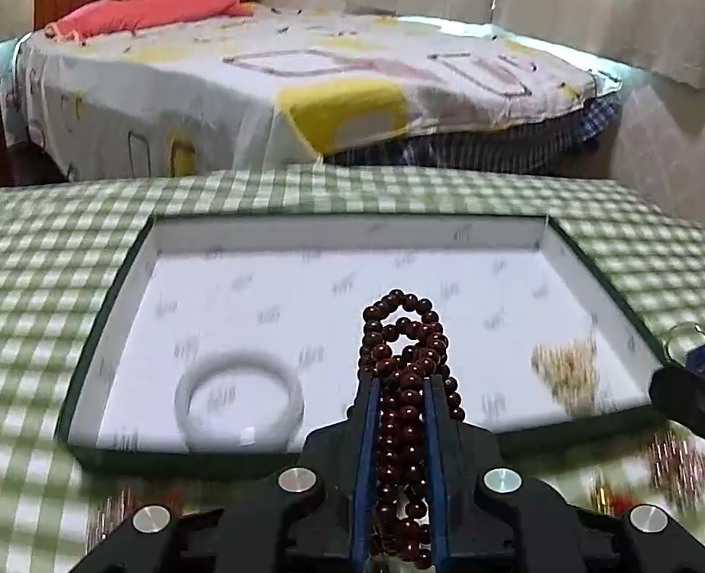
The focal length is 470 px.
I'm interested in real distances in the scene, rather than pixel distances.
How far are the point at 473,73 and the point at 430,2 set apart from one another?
1007mm

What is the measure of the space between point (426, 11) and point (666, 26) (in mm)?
989

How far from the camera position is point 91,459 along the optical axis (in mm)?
182

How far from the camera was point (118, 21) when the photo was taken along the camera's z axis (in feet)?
5.188

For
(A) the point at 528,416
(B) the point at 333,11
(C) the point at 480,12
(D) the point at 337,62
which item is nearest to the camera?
(A) the point at 528,416

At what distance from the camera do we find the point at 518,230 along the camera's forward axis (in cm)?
38.2

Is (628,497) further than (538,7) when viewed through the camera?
No

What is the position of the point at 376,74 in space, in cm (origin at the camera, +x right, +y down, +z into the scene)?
(3.3, -33.0, 68.2)

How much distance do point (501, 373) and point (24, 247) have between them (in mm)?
416

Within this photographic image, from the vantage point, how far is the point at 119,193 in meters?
0.443

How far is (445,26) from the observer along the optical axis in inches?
68.86

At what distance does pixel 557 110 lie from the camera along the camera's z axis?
1104 millimetres

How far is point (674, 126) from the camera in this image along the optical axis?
1330mm

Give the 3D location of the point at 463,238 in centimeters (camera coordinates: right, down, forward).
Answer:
(9.1, -4.0, 38.1)

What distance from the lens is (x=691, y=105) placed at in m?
1.251

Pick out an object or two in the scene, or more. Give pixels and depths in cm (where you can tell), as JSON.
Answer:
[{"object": "dark red bead bracelet", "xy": [402, 361]}, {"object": "white bangle", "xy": [240, 401]}, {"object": "open tray", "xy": [119, 308], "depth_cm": 27.4}]

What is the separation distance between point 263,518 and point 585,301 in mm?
320

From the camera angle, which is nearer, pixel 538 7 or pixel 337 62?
pixel 337 62
